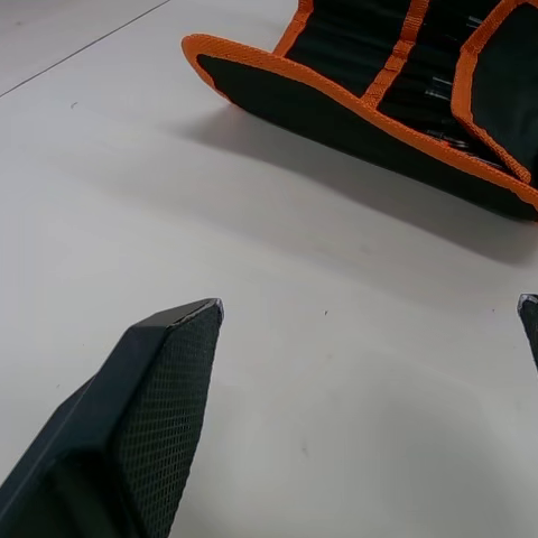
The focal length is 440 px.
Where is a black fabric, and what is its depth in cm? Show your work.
Position in the image: (283, 101)
Edge pixels: (202, 66), (535, 209)
Size in the image = sqrt((535 - 202)**2 + (209 - 66)**2) = 362 px
True size ~ 15.6 cm
Distance = focal length * true size / size in the image = 440 * 15.6 / 362 = 19.0 cm
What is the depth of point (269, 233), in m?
0.182
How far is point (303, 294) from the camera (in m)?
0.163
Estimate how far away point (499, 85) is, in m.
0.224
